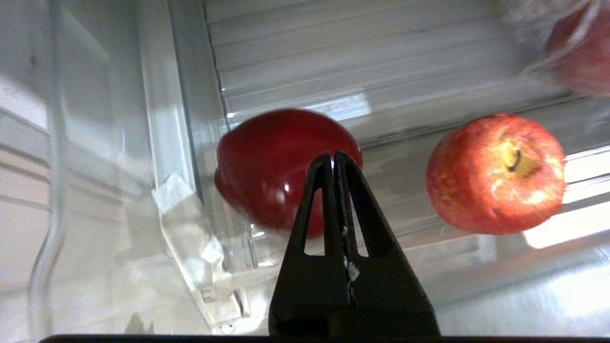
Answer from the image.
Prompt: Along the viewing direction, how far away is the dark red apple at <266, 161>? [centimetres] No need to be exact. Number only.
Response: 16

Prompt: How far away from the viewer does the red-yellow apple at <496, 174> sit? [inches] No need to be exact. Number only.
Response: 7

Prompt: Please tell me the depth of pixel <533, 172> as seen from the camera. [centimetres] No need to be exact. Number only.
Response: 17

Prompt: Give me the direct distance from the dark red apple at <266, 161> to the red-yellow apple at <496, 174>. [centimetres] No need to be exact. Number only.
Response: 12

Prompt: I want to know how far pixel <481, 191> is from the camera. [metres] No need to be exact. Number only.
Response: 0.17

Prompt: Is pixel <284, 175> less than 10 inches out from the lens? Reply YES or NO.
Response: YES

